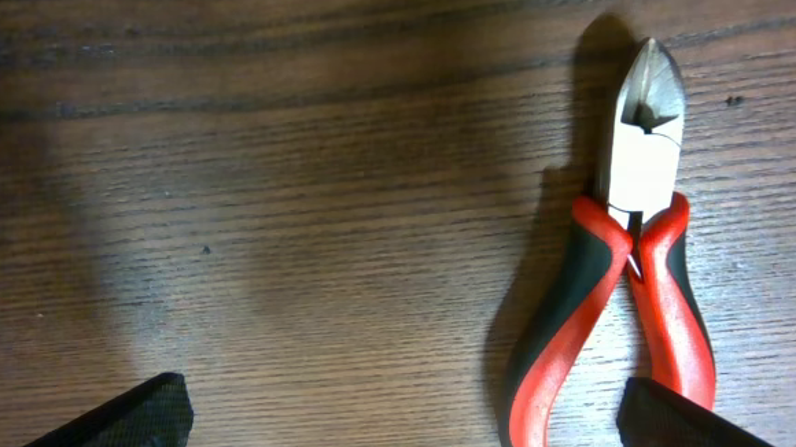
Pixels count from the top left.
The pliers: how do the jaws need to move on all three axes to get there?

Right 4.5cm, then up 3.7cm, then forward 0.9cm

How far must the end effector travel sideways and vertically to aim directly at the handle near <684, 365>?

Right 6.4cm, then up 0.2cm

how much further does the gripper need to advance to be level with the handle near <684, 365>

Around 0.8cm

